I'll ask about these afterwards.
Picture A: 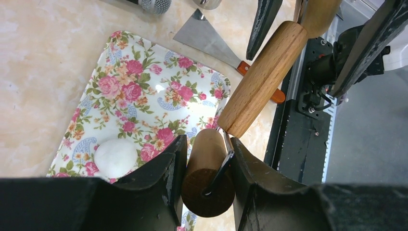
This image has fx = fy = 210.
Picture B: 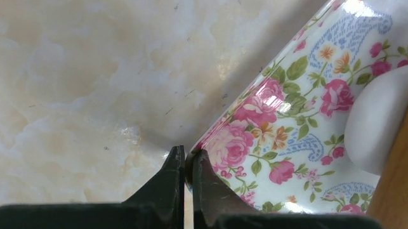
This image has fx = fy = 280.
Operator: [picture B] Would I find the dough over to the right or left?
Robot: Right
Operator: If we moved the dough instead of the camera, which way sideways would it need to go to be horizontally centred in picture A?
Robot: Right
